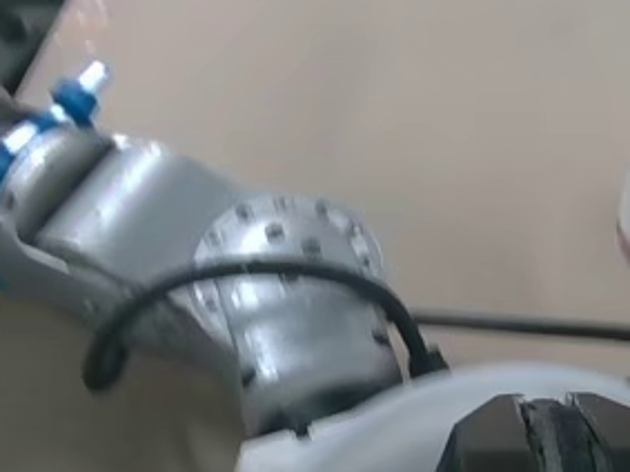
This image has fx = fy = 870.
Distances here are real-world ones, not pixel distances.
From the spot at (241, 241) to the spot at (337, 359) it is 5 cm.
From the spot at (272, 228) to the spot at (341, 172) it is 13 cm.
From the spot at (268, 92) to the spot at (323, 343) it is 22 cm.
The range from the camera to the spot at (337, 359) is 24 cm.
